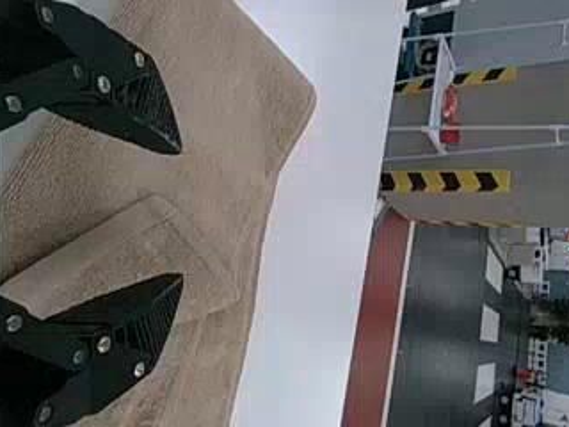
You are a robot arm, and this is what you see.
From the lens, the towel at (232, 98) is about 0.3 m away.
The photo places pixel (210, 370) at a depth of 0.3 m.
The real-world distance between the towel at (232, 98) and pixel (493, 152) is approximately 2.0 m.
